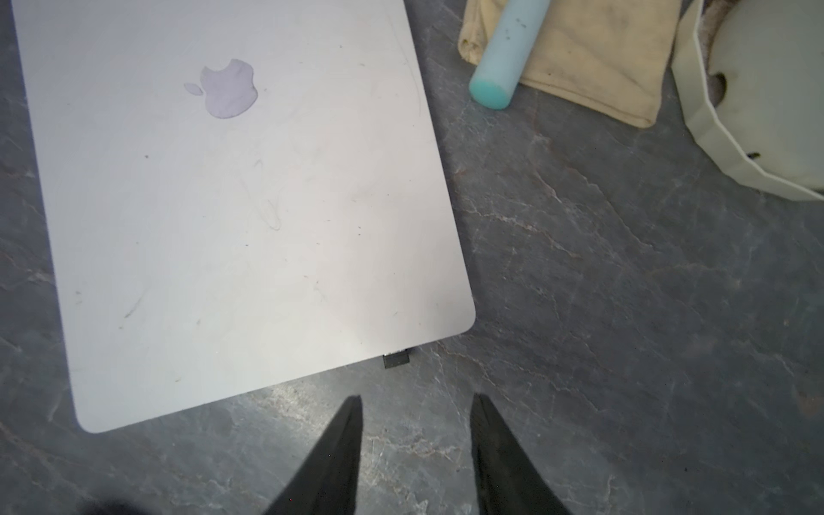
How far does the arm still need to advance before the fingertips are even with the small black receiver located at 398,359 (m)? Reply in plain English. 0.060 metres or so.
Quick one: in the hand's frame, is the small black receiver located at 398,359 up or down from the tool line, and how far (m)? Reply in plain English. Go 0.039 metres down.
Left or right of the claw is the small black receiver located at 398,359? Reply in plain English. Left, no doubt.
